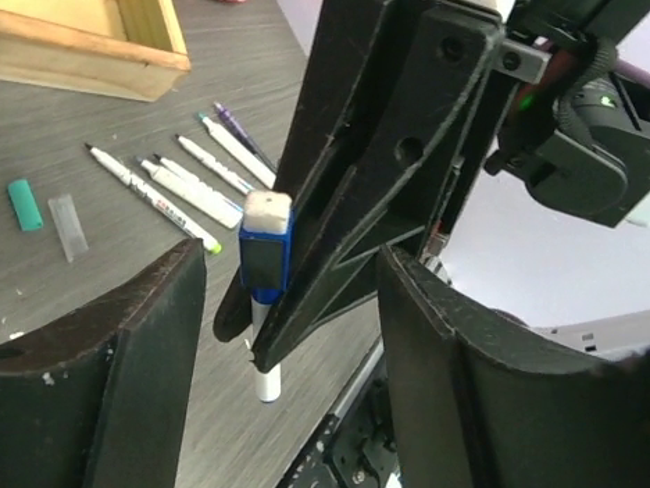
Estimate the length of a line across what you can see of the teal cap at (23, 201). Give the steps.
Real size ~ 3.2 cm
Endpoints: (16, 181), (34, 230)
Size in the image = sqrt((34 - 16)**2 + (230 - 181)**2) = 52 px
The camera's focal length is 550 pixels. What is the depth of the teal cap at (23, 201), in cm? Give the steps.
Depth = focal length * real size / size in the image = 550 * 3.2 / 52 = 33.8 cm
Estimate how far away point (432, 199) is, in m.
0.195
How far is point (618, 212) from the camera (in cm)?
27.2
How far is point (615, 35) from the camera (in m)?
0.233
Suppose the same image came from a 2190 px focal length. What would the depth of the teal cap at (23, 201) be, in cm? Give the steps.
Depth = focal length * real size / size in the image = 2190 * 3.2 / 52 = 134.8 cm
